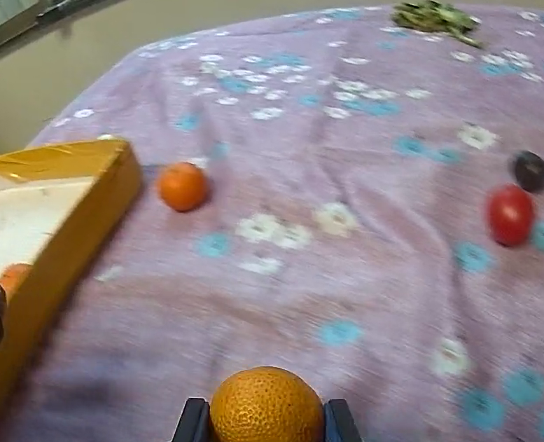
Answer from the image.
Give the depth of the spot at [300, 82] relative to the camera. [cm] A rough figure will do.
about 42 cm
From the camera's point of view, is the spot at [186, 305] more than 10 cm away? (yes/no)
yes
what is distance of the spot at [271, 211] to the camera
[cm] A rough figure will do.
about 27 cm
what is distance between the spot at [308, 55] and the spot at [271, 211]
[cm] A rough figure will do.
about 29 cm
